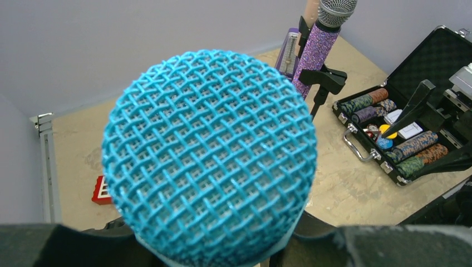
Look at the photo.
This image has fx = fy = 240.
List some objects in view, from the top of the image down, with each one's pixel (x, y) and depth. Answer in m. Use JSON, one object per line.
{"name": "poker chip", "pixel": [384, 144], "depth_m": 0.678}
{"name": "black poker chip case", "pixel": [444, 144], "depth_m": 0.662}
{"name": "red plastic block", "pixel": [101, 196], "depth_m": 0.551}

